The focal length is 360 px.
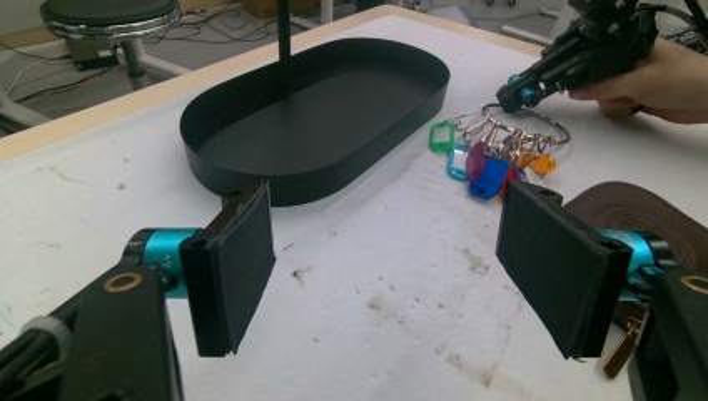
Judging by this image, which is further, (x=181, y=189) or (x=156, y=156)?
(x=156, y=156)

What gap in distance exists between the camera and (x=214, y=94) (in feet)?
1.065

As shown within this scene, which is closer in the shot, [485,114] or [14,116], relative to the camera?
[485,114]

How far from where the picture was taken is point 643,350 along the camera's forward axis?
7.0 centimetres

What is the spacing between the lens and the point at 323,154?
1.027 ft

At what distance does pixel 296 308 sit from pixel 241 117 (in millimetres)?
212

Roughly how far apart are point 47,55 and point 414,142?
7.299 ft

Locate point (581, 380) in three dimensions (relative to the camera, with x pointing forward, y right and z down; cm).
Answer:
(18.7, 11.9, 9.4)

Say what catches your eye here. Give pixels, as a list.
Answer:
- ring (535, 132)

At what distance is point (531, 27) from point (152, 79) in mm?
2570

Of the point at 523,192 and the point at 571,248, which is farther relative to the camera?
the point at 523,192

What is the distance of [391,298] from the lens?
0.707 ft

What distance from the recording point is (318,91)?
396mm

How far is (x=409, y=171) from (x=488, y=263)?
10.2 cm

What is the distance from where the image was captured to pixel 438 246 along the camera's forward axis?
0.812ft

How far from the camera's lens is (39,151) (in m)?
0.293

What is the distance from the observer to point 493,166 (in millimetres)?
297

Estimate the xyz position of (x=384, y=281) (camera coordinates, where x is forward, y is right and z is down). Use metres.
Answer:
(0.224, 0.019, 0.050)
